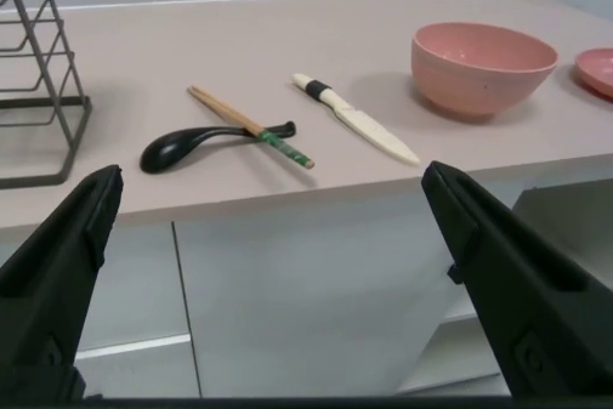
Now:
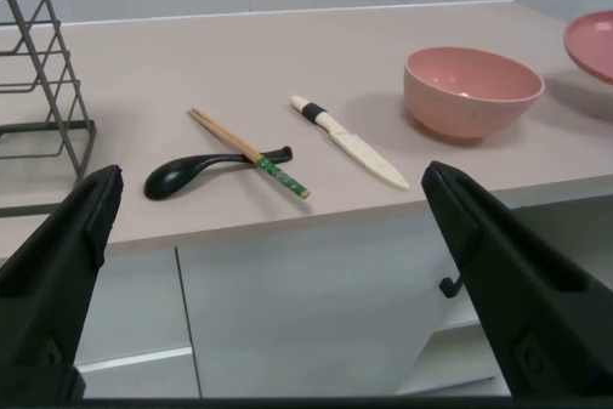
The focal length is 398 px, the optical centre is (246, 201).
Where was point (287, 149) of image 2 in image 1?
[290, 125]
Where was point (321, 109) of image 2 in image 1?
[325, 86]
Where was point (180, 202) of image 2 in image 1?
[178, 175]
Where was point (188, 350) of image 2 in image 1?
[186, 337]
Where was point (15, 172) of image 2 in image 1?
[5, 146]
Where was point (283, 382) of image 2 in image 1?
[285, 374]
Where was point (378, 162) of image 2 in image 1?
[385, 136]
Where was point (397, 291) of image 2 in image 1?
[404, 277]
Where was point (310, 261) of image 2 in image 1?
[314, 241]
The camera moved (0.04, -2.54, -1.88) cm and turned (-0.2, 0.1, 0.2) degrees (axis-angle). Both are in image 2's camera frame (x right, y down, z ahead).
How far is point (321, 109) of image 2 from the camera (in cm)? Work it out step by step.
Match in image 1: (325, 86)
Lens distortion: small
With the camera's turn undone = (325, 86) rotated by (0.2, -0.1, -0.2) degrees = (324, 84)
Shift in y = 84 − 109 = -25 px
Pixels from centre = 84 − 201 = -117 px
Depth = (focal length × move down − pixels from centre × move ahead) / shift = (398 × (-2.54) − (-117) × (-1.88)) / (-25) = (-1010.92 − 219.96) / (-25) = -1230.88 / (-25) = 49.2 cm
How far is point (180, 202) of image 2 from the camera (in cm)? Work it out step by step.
Match in image 1: (178, 175)
Lens distortion: small
With the camera's turn undone = (178, 175) rotated by (0.2, -0.1, -0.2) degrees = (177, 174)
Shift in y = 174 − 202 = -28 px
Pixels from centre = 174 − 201 = -27 px
Depth = (focal length × move down − pixels from centre × move ahead) / shift = (398 × (-2.54) − (-27) × (-1.88)) / (-28) = (-1010.92 − 50.76) / (-28) = -1061.68 / (-28) = 37.9 cm
